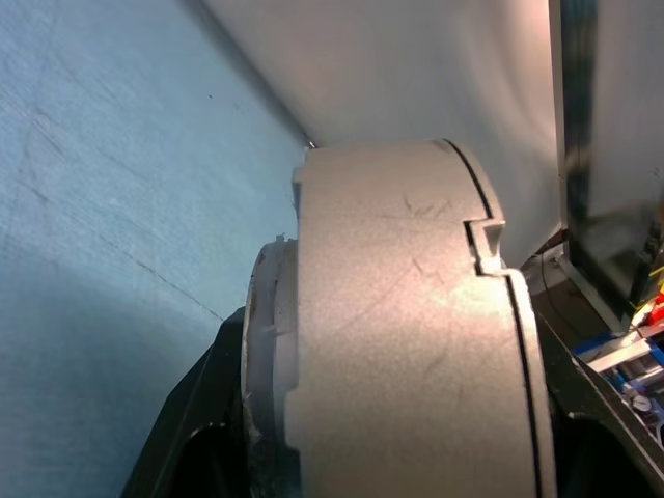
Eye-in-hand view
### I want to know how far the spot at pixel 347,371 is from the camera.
about 5.9 centimeters

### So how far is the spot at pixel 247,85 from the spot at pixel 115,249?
about 32.9 centimeters

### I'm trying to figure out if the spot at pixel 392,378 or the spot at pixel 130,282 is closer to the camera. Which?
the spot at pixel 392,378

